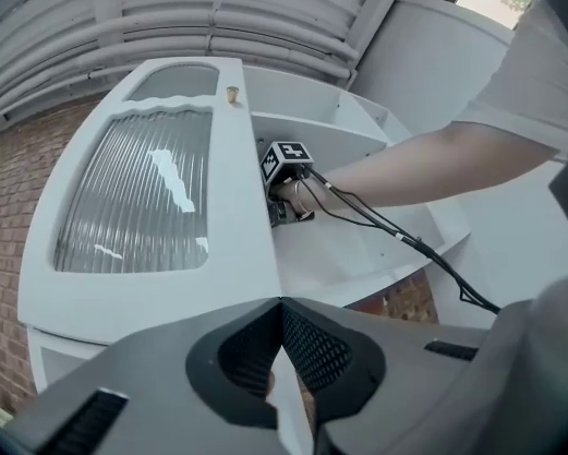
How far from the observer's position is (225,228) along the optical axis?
5.70 inches

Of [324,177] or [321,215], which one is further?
[321,215]

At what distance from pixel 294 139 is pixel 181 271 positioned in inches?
12.96

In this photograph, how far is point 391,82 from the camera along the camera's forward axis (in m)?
0.77

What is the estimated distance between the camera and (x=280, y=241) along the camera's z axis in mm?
447

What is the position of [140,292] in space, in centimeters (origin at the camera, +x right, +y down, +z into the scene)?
(-11.4, 5.4, 10.3)

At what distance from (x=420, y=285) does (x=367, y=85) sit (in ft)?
4.66

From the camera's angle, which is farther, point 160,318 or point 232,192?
point 232,192

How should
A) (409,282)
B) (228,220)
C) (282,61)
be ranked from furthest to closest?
1. (282,61)
2. (409,282)
3. (228,220)

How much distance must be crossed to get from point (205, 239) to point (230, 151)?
0.11m

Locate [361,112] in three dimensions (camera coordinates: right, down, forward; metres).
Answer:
(0.270, -0.392, 0.460)

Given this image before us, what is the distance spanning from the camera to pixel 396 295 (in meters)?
0.58

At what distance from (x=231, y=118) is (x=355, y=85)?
4.902 ft

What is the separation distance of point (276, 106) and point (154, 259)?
24.30 inches

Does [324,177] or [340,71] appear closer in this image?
[324,177]

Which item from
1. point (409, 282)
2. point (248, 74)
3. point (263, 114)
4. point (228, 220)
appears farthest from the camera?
point (409, 282)

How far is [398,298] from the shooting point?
57.8 cm

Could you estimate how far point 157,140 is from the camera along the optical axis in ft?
0.56

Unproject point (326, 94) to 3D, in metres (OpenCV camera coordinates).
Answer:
(0.165, -0.506, 0.505)

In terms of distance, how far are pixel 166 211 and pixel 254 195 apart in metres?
0.09

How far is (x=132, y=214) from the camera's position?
0.13 m

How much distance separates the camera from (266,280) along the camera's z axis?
13.6 centimetres

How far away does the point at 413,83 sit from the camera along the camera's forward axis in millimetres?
639
